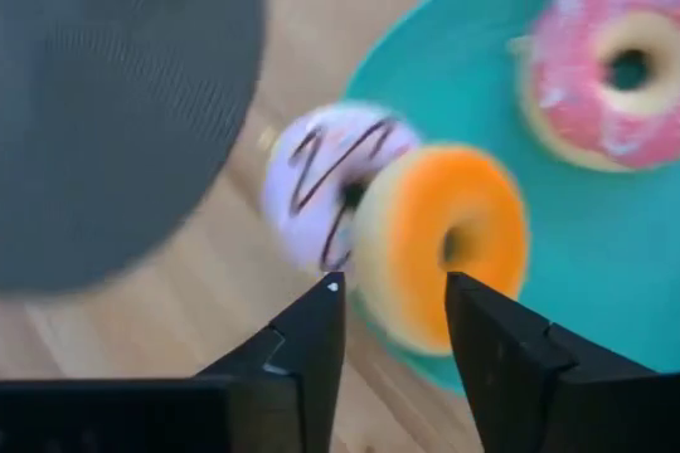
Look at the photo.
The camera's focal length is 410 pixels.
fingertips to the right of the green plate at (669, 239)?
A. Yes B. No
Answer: B. No
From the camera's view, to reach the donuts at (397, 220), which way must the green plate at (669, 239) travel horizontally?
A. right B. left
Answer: B. left
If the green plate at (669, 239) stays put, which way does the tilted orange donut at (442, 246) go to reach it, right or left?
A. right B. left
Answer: A. right
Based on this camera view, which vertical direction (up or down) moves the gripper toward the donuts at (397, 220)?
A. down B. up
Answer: B. up
